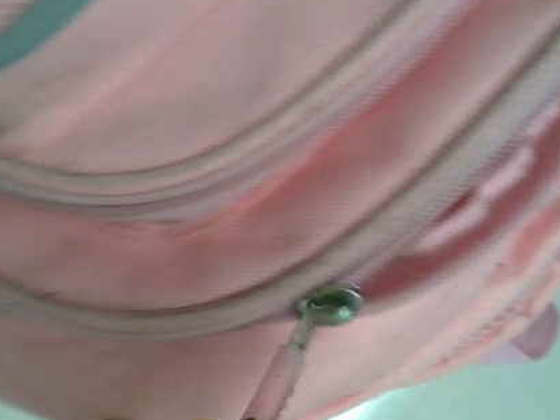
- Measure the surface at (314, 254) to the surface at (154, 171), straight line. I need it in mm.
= 34
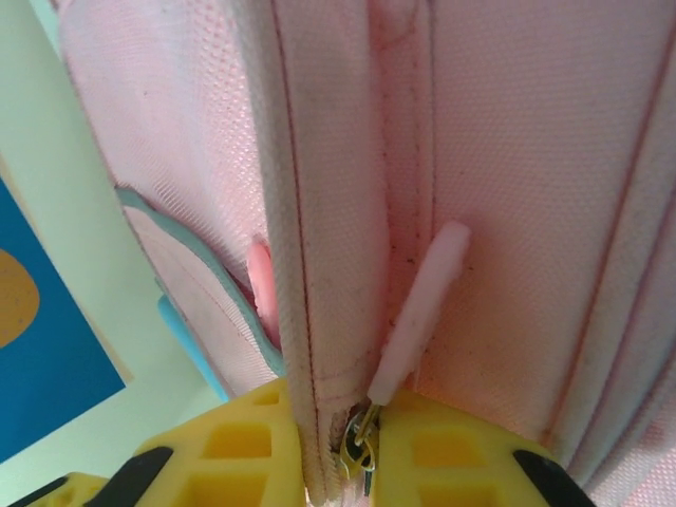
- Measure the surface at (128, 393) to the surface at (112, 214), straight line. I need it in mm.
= 287
